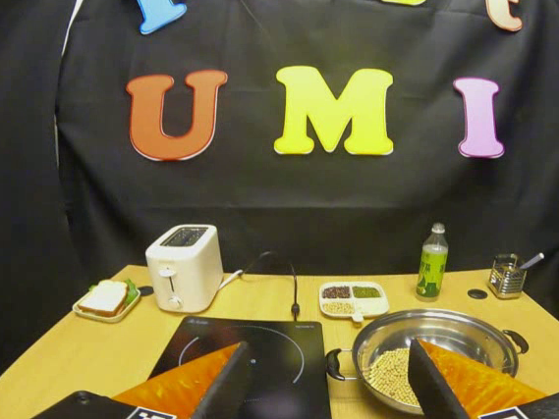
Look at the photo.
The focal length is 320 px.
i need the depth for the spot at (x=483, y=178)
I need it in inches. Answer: 31.7in
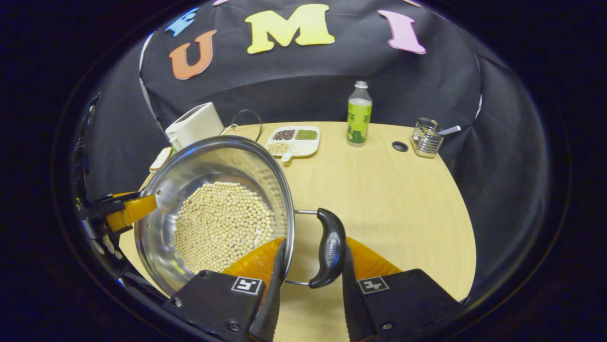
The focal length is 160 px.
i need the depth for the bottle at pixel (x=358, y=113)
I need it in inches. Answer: 14.7in
